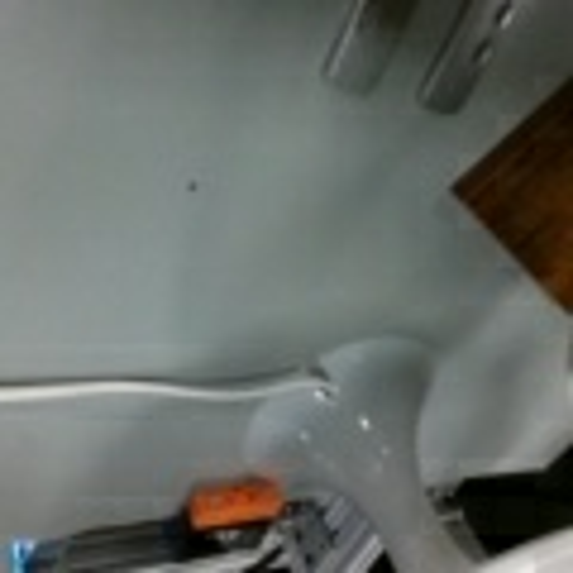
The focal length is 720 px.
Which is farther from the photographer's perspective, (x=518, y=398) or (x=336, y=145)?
(x=518, y=398)

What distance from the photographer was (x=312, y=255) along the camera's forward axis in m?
0.33

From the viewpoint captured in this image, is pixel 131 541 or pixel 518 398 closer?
pixel 131 541

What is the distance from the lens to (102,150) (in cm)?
25.3

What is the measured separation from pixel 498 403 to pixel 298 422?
182 mm

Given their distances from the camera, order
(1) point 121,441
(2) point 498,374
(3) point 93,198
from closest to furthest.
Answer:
(3) point 93,198, (1) point 121,441, (2) point 498,374

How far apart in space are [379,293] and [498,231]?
0.07 metres

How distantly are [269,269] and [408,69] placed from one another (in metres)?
0.10

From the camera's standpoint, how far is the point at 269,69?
257mm

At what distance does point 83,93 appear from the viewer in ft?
0.78

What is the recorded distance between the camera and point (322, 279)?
345 millimetres

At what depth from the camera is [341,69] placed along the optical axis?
0.26 meters

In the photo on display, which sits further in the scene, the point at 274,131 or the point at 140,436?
the point at 140,436

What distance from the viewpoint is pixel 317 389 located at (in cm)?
39.2

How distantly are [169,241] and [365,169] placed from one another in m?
0.09

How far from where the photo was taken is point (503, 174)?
33.3cm

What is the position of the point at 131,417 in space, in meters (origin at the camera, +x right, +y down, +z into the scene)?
(-0.088, 0.054, 0.359)

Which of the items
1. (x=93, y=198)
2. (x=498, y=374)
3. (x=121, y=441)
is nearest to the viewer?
(x=93, y=198)

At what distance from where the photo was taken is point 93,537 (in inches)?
16.20

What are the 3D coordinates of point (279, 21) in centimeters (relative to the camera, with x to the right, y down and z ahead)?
(-1.0, -9.7, 24.7)

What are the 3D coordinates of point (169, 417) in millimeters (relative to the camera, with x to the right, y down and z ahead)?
(-72, 56, 370)

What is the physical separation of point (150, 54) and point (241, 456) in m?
0.25
